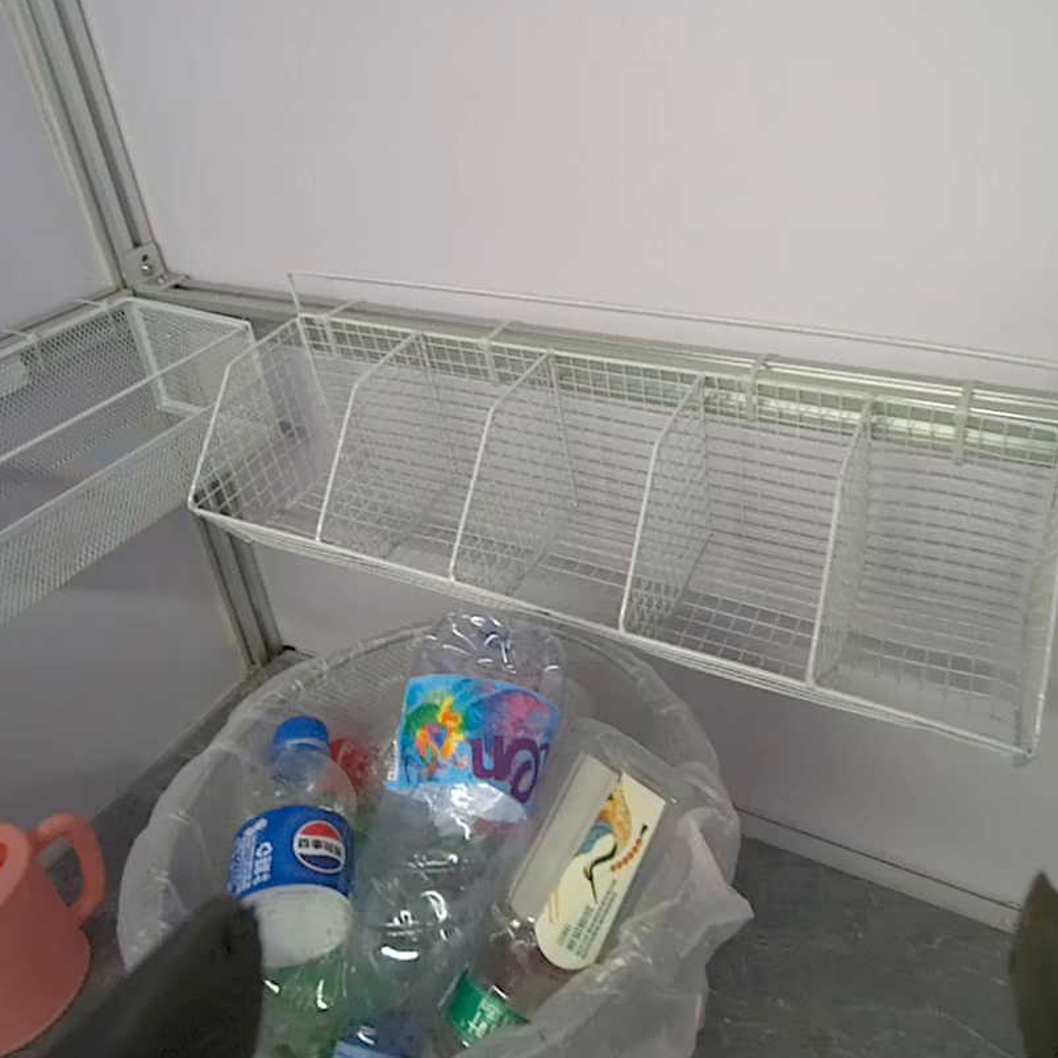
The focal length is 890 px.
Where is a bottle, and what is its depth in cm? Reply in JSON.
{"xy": [292, 867], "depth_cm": 41.5}
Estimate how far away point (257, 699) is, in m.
0.507
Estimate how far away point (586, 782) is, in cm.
41.5
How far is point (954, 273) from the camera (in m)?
0.473
